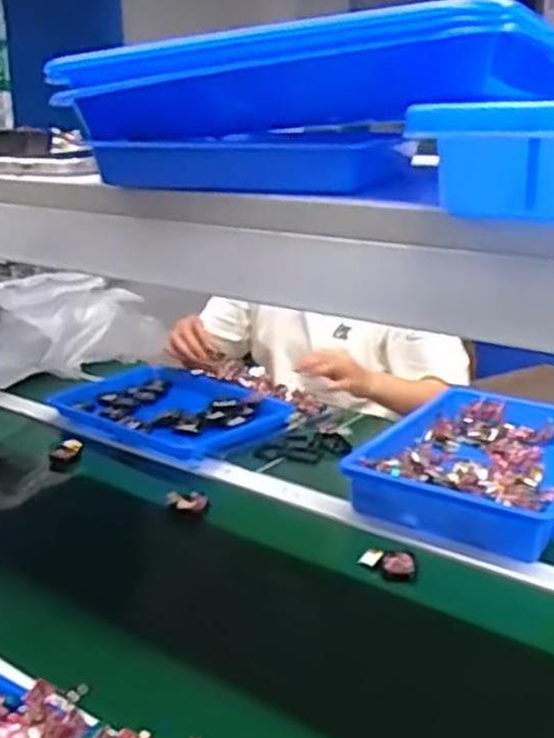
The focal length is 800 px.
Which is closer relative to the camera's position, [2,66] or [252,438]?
[2,66]

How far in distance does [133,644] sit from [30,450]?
42.0cm

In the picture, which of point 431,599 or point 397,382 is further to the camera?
point 397,382

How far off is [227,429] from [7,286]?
0.436m

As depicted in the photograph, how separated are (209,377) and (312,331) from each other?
0.207 meters

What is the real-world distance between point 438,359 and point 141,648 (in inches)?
25.23

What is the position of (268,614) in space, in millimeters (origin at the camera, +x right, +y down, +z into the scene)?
(-13, 355, 1142)

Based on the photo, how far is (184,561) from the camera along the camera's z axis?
3.656ft

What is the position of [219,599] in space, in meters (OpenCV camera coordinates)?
(-0.082, 0.328, 1.122)

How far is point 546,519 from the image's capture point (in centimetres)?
81.5

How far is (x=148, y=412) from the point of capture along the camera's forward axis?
3.821 feet

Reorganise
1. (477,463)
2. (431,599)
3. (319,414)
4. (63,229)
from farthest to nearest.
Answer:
(319,414) → (477,463) → (431,599) → (63,229)

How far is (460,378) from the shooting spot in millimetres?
1319

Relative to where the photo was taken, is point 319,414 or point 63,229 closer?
point 63,229

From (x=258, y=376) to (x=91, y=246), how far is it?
757mm

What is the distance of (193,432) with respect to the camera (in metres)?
1.094

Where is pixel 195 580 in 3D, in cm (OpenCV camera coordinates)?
(-11.5, 29.7, 110.9)

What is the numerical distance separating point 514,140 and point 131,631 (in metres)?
0.911

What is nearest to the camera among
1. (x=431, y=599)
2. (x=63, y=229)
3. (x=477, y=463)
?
(x=63, y=229)

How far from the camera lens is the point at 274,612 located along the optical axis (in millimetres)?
1145

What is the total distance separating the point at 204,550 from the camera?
3.701ft

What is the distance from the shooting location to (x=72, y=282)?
1.336m

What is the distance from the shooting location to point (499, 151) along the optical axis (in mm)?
307
